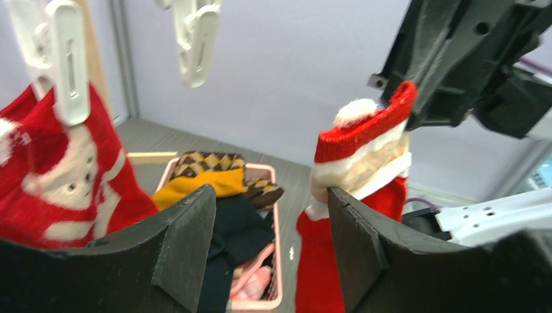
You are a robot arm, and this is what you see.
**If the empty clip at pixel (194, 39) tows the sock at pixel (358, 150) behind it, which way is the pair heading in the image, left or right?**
Left.

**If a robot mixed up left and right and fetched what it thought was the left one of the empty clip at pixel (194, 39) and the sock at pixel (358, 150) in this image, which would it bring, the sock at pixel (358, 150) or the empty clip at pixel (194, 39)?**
The sock.

